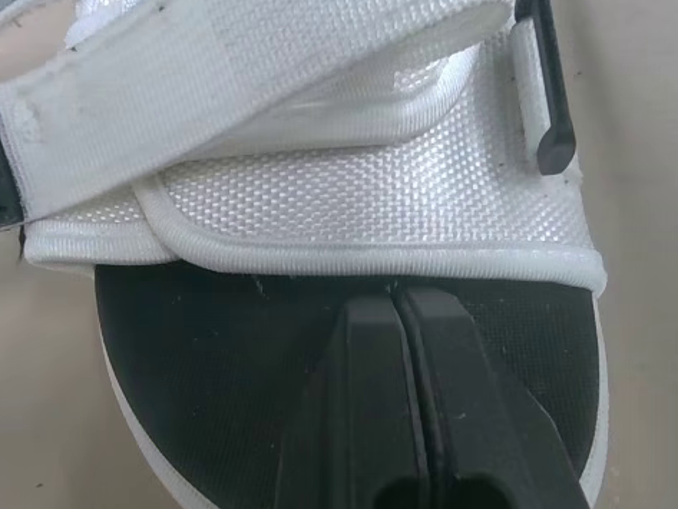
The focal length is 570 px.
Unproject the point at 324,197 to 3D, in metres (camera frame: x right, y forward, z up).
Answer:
(-0.002, 0.097, 0.010)

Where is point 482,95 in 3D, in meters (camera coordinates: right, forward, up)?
(0.026, 0.104, 0.029)

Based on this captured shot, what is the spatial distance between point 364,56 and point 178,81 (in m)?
0.027

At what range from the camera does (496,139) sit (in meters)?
0.102

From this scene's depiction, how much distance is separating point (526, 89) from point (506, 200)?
2.0 cm

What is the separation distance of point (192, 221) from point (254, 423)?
3.6 centimetres

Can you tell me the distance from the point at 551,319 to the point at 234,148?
6.2cm

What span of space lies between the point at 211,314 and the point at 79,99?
0.142ft

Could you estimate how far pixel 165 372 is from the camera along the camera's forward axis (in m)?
0.098

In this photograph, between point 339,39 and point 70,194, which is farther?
point 70,194

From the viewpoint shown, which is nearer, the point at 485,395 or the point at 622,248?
the point at 485,395

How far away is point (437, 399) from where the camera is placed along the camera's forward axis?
0.203 feet

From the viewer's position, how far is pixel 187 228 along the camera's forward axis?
0.327 feet

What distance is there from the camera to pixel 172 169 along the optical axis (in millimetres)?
102

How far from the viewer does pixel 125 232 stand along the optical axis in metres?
0.106

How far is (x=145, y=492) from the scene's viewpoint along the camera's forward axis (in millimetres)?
90

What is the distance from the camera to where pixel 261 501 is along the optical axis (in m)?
0.087

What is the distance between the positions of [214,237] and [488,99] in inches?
2.18

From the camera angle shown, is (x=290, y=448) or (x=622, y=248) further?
(x=622, y=248)

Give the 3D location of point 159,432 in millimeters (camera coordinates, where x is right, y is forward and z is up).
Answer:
(-31, 95, -30)

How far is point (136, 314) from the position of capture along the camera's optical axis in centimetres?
10.3
